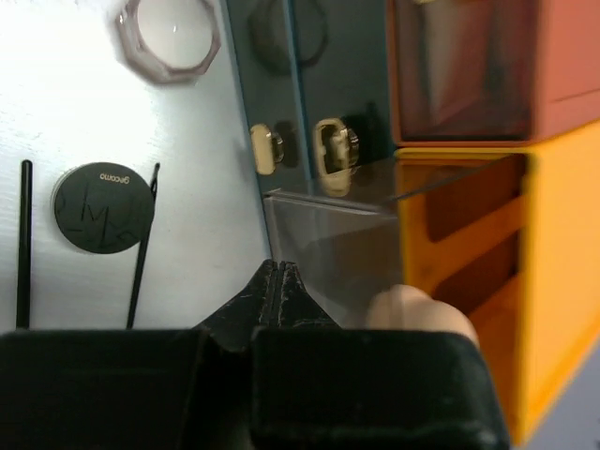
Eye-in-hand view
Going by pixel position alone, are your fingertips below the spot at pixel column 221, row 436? No.
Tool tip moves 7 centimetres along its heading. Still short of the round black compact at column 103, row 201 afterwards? Yes
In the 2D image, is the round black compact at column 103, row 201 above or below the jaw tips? The round black compact at column 103, row 201 appears above the jaw tips in the 2D image.
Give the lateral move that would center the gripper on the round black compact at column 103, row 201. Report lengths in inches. From here, 4.7 inches left.
